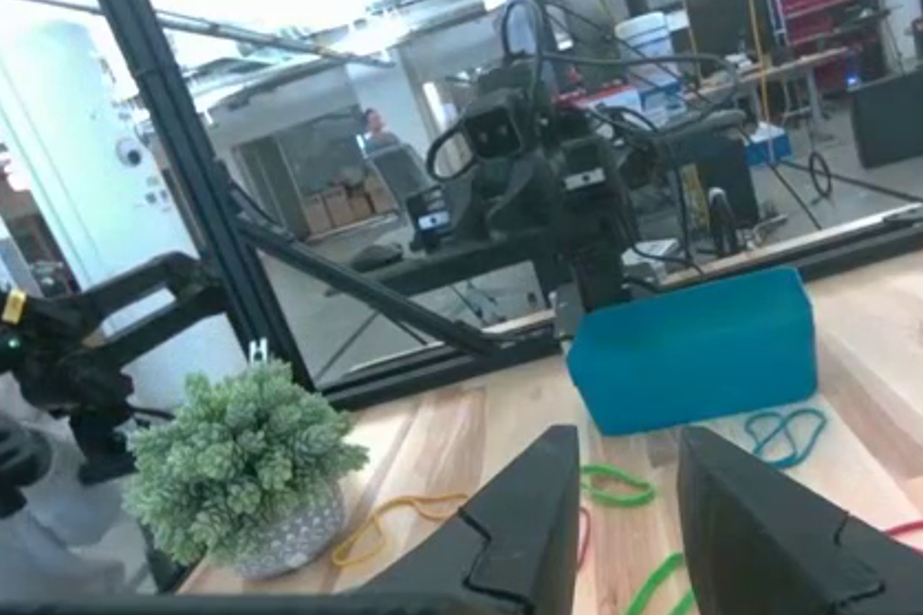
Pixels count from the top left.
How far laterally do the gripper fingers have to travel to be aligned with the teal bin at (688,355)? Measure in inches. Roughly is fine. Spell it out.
Right by three inches
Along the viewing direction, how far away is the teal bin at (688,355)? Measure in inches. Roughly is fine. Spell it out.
Twenty inches
